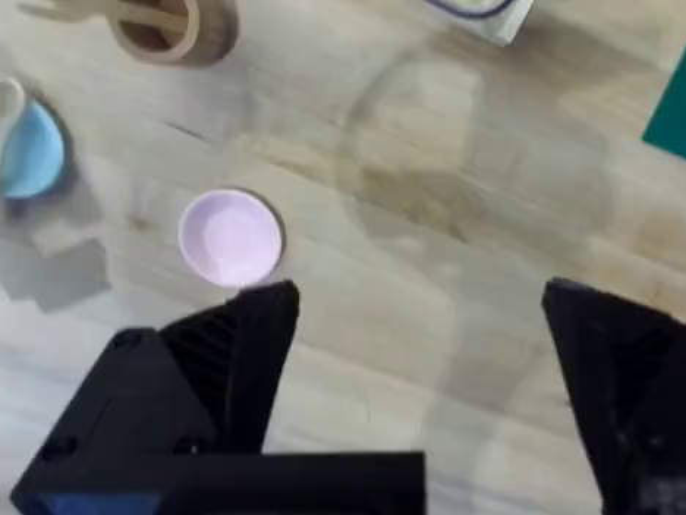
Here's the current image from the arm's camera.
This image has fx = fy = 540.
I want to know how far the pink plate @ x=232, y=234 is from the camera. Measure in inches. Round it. 17 in
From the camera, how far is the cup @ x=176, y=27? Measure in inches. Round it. 14 in
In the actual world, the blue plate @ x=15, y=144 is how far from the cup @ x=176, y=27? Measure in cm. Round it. 16 cm
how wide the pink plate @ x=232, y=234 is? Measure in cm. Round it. 8 cm
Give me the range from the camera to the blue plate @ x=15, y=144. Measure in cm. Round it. 40 cm
